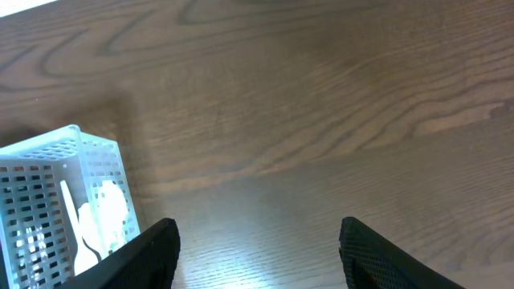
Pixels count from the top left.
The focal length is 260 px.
how much further forward from the fingertips to the white spoon at <86, 260> about 7.6 inches
distance left right from fingers to the white spoon at <86, 260>? 9.6 inches to the left
